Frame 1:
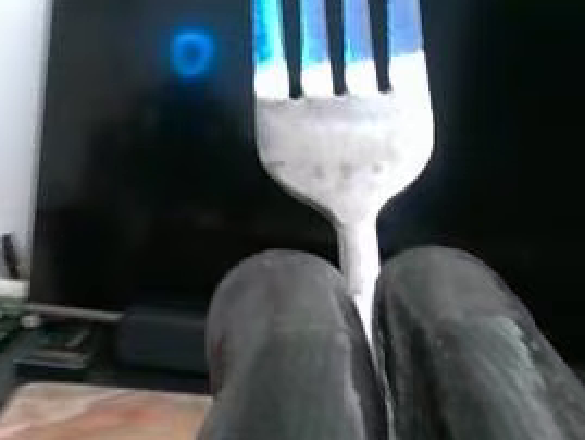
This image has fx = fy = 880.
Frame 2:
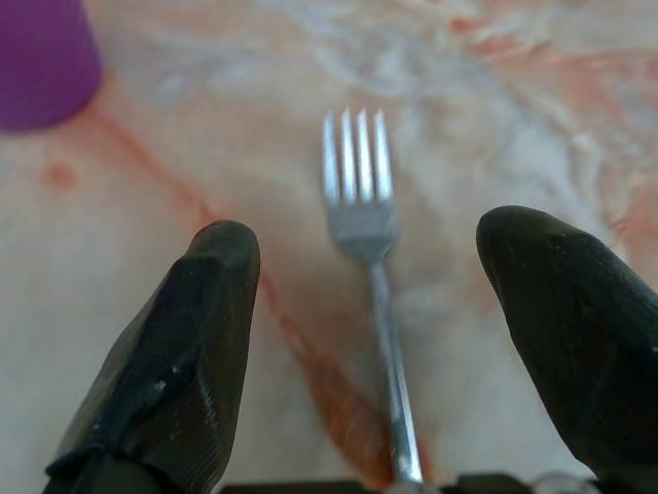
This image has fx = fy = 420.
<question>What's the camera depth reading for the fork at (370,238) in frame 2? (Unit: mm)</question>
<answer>Roughly 140 mm.</answer>
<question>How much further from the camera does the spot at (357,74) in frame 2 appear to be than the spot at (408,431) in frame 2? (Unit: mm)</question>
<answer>Roughly 65 mm.</answer>
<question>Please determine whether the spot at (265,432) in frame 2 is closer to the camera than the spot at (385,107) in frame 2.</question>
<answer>Yes.</answer>
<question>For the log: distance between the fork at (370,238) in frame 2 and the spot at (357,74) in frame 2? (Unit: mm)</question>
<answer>Roughly 79 mm.</answer>
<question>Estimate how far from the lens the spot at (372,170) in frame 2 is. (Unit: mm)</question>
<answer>Roughly 153 mm.</answer>
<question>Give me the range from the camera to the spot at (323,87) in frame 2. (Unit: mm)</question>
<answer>Roughly 172 mm.</answer>
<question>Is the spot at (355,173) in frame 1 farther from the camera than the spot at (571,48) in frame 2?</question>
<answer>No.</answer>
